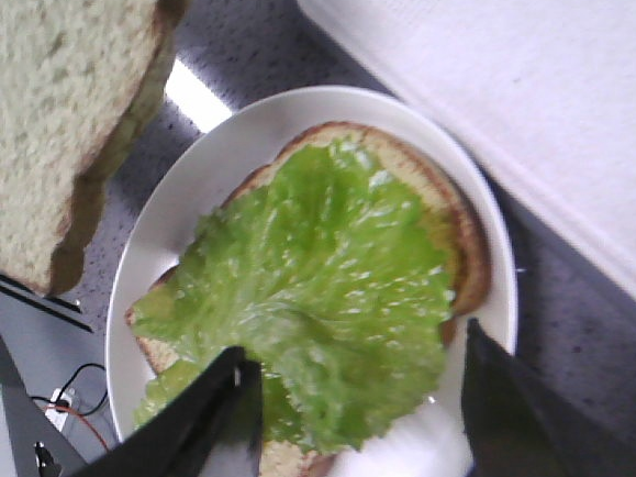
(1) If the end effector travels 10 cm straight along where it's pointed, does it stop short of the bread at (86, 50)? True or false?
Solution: False
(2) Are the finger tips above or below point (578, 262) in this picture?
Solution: Below
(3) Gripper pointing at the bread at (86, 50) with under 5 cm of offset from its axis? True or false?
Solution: False
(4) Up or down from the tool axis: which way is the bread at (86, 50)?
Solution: Up
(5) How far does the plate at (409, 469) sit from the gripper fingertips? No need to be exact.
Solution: Roughly 9 cm
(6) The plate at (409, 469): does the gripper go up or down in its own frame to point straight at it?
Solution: Down
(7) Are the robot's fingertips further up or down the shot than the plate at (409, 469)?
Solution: Up
